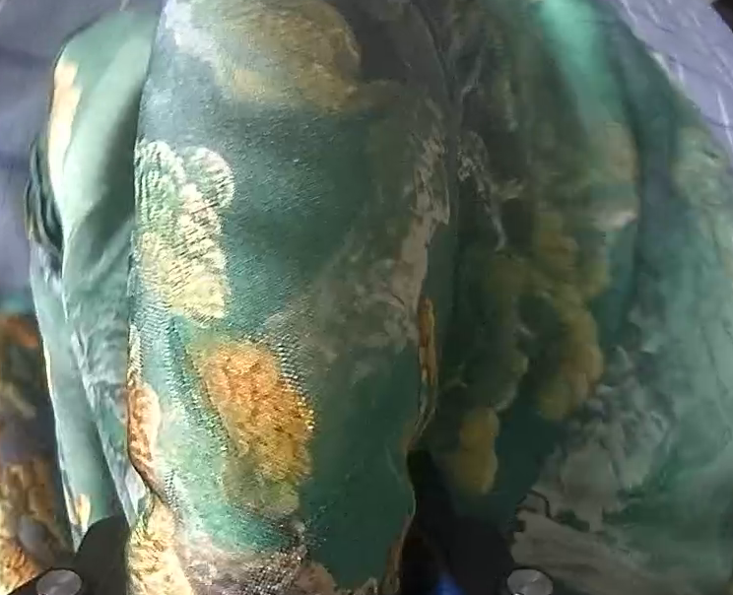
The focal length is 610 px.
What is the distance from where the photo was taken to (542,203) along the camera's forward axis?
0.134 m

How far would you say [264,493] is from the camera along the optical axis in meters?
0.071

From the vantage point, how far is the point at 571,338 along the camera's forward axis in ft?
0.429

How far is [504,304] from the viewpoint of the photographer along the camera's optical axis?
12.7cm

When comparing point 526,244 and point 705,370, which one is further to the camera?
point 705,370

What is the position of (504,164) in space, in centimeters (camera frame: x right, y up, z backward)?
(3.1, 2.9, -13.0)

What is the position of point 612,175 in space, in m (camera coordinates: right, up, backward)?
(0.062, 0.031, -0.143)

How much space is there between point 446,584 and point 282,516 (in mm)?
28

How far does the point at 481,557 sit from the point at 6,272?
5.54 inches

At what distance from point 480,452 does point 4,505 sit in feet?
0.336

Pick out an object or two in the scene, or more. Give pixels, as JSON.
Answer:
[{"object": "garment", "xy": [271, 274]}]

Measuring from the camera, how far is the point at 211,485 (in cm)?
7.0

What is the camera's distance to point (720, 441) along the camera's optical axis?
15.3 cm

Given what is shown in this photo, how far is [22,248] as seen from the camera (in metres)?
0.153

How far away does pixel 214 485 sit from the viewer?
70 mm
